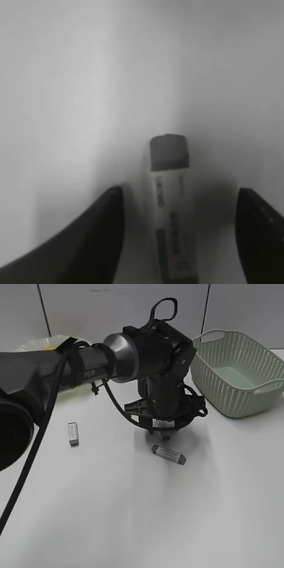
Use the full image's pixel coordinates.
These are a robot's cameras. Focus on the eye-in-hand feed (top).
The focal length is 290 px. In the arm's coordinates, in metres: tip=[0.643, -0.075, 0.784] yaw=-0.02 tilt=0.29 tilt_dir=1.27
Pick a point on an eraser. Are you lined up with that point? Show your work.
Eraser: pixel (173, 219)
Going straight down, the gripper lands at: (180, 218)
Offset right in the image ≈ -0.003 m
Offset up in the image ≈ 0.002 m
Image right, in the arm's axes = (cos(yaw), sin(yaw)) = (cos(-0.02), sin(-0.02)) = (1.000, -0.020)
Image up, in the arm's axes = (-sin(yaw), cos(yaw)) = (0.020, 1.000)
Move = offset right × image right + offset up × image up = -0.003 × (1.000, -0.020) + 0.002 × (0.020, 1.000) = (-0.003, 0.002) m
Goal = tip + move = (0.643, -0.075) + (-0.003, 0.002) = (0.640, -0.073) m
Distance to move = √((-0.003)² + 0.002²) = 0.004 m
Lined up (within 0.02 m)? 0.004 < 0.02, so yes
